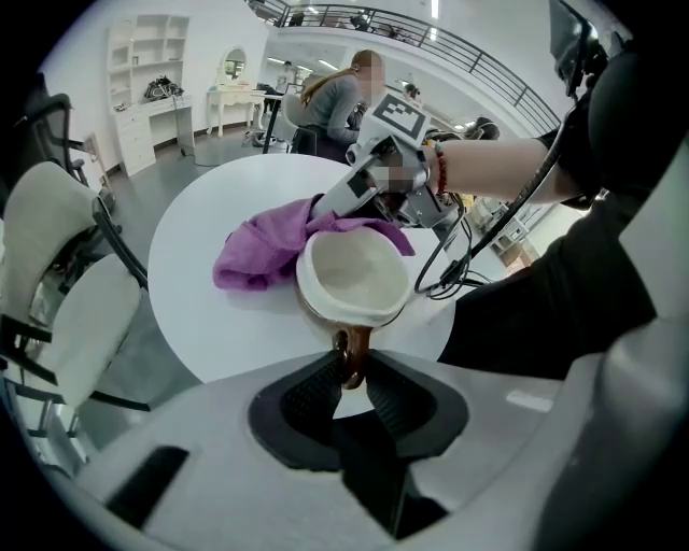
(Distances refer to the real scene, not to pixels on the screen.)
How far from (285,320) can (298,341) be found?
26 mm

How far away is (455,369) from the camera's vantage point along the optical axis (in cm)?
6.8

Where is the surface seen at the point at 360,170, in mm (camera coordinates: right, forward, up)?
(10, 142, 99)

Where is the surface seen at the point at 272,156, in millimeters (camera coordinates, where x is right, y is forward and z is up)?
(-176, 303, 263)

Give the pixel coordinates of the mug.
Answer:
[356, 274]

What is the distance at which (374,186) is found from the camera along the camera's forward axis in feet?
0.487

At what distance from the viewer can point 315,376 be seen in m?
0.076

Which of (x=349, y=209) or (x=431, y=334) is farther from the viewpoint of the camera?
(x=431, y=334)

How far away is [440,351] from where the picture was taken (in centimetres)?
20.2

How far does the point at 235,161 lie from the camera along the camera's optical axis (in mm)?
251

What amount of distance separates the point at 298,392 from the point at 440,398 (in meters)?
0.062

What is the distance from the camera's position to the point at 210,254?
0.155 metres

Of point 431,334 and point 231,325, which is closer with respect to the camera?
point 231,325

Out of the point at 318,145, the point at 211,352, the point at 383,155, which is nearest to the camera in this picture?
the point at 211,352

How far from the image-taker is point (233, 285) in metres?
0.142

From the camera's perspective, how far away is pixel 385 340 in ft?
0.607

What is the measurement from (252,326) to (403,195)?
211 mm

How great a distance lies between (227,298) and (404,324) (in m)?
0.211
